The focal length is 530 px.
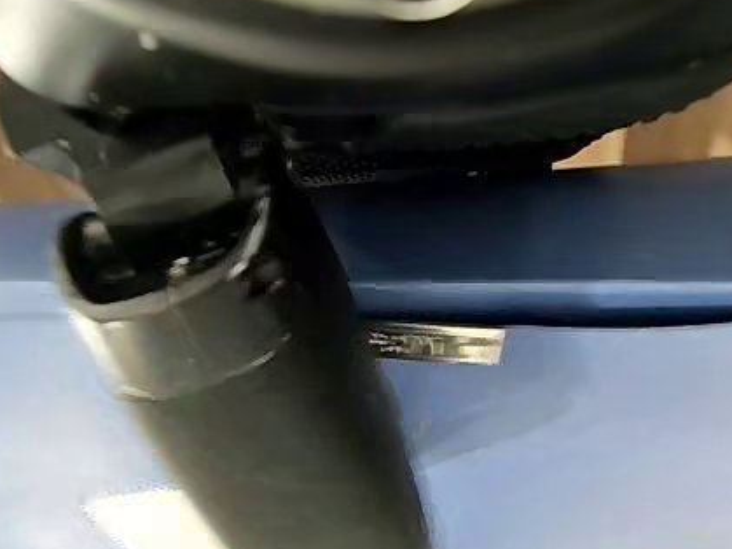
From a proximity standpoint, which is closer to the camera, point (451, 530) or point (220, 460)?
point (220, 460)

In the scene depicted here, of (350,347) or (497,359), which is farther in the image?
(497,359)

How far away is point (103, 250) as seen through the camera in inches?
2.41

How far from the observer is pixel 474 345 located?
96 millimetres

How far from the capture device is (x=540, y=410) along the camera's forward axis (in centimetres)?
10.7

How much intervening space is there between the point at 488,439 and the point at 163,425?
7.6cm

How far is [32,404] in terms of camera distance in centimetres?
10.4

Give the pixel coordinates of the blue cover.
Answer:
[657,415]

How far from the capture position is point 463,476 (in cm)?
11.9

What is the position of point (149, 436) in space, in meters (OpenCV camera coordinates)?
(-0.025, 0.019, 0.060)

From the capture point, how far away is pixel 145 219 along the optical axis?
0.06 metres

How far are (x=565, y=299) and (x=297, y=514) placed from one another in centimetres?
5.8

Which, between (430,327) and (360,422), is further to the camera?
(430,327)

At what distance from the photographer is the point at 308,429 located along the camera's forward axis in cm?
5.9

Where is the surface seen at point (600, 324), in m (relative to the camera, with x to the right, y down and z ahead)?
(0.043, 0.009, 0.096)

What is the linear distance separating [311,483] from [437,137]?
44 millimetres

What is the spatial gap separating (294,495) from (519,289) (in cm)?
5.2

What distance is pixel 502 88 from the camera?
0.05m
